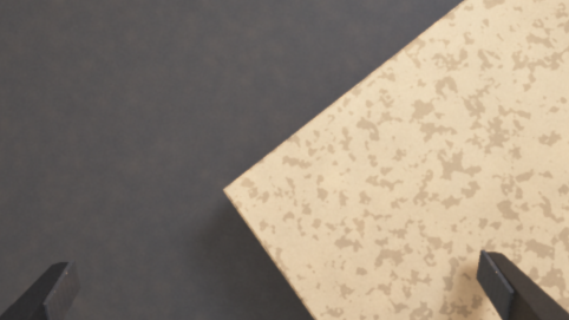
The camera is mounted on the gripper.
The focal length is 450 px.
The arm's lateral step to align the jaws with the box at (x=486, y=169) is 55 millimetres right.
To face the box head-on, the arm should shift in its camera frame up.
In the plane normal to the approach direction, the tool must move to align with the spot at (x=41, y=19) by 92 millimetres left and 48 millimetres up.
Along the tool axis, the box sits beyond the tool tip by 14 millimetres.
